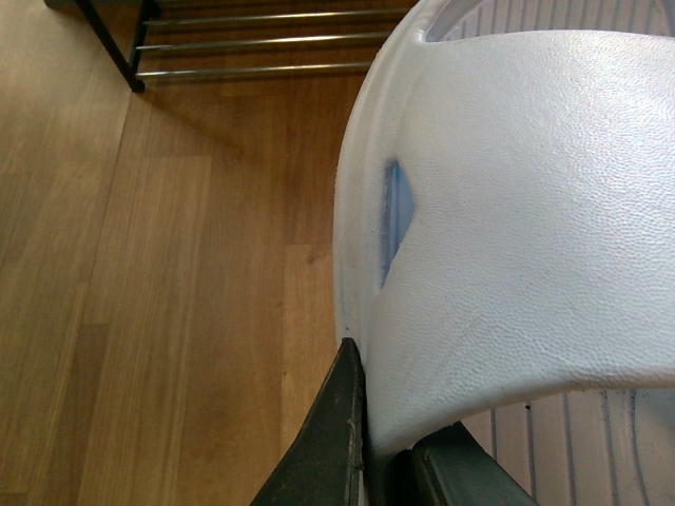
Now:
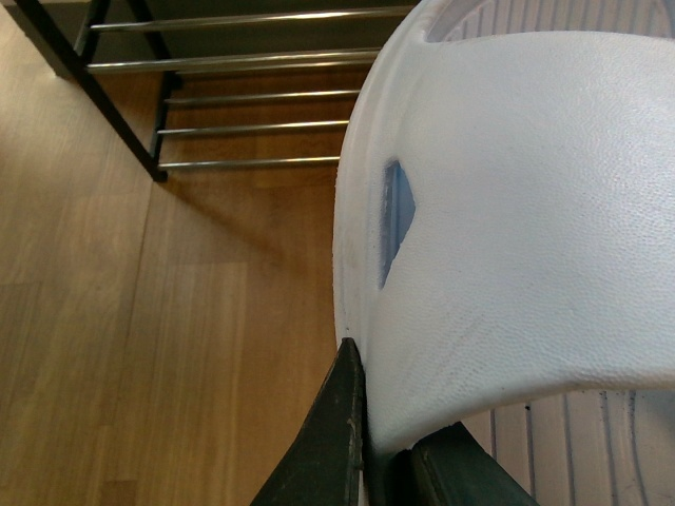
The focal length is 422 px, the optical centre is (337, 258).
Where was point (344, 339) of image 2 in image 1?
on the gripper
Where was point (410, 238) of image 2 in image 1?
moved
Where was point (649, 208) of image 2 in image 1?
moved
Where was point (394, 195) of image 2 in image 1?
moved
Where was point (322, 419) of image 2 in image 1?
on the gripper
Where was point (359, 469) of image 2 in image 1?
on the gripper
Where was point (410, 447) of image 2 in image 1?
on the gripper
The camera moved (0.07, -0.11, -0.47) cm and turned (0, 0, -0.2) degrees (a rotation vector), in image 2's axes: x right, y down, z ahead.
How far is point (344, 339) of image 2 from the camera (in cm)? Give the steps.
Same point in image 1: it moves with the camera, so can't triangulate
Estimated depth ≈ 8.8 cm
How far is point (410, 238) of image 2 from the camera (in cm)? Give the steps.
Same point in image 1: it moved, so can't triangulate
Estimated depth ≈ 7.5 cm
